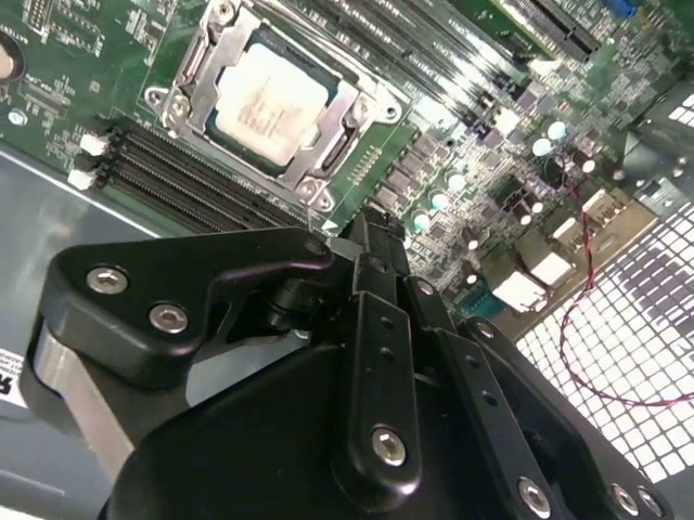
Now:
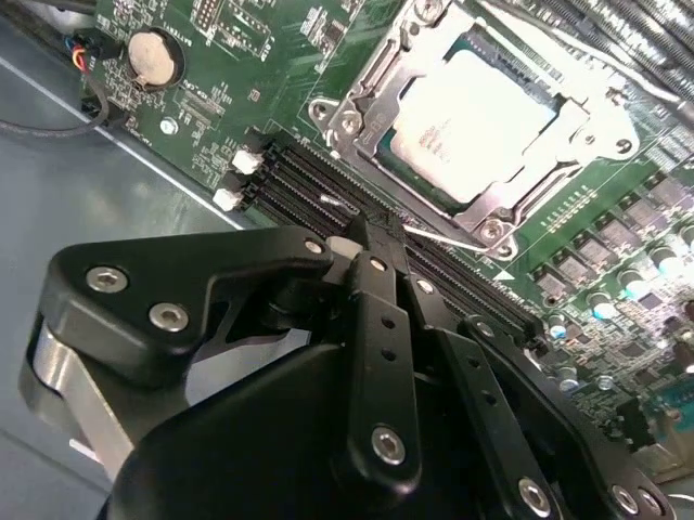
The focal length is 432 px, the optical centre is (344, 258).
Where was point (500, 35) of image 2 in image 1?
[282, 32]
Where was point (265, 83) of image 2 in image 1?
[103, 76]
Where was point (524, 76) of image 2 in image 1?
[309, 63]
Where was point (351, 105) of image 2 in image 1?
[179, 91]
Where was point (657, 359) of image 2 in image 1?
[453, 278]
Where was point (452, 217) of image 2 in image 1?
[276, 179]
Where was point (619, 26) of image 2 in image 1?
[366, 25]
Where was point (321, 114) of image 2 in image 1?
[156, 100]
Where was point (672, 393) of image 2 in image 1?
[469, 303]
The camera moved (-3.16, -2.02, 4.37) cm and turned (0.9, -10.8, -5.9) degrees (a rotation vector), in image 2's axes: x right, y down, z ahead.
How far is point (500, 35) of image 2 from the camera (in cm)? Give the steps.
Match in image 1: (282, 32)
Lens distortion: small
Without the rotation = (282, 32) rotated by (-0.9, 10.8, 5.9) degrees = (387, 41)
Disparity in x = 387 − 500 = -113 px
Pixels from centre = 387 − 344 = 43 px
Depth = (focal length × move right − pixels from centre × move ahead) ÷ disparity = (432 × (-3.16) − 43 × 4.37) ÷ (-113) = (-1365.12 − 187.91) ÷ (-113) = -1553.03 ÷ (-113) = 13.7 cm
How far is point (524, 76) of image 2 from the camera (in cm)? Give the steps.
Match in image 1: (309, 63)
Lens distortion: small
Without the rotation = (309, 63) rotated by (-0.9, 10.8, 5.9) degrees = (410, 71)
Disparity in x = 410 − 524 = -114 px
Pixels from centre = 410 − 344 = 66 px
Depth = (focal length × move right − pixels from centre × move ahead) ÷ disparity = (432 × (-3.16) − 66 × 4.37) ÷ (-114) = (-1365.12 − 288.42) ÷ (-114) = -1653.54 ÷ (-114) = 14.5 cm
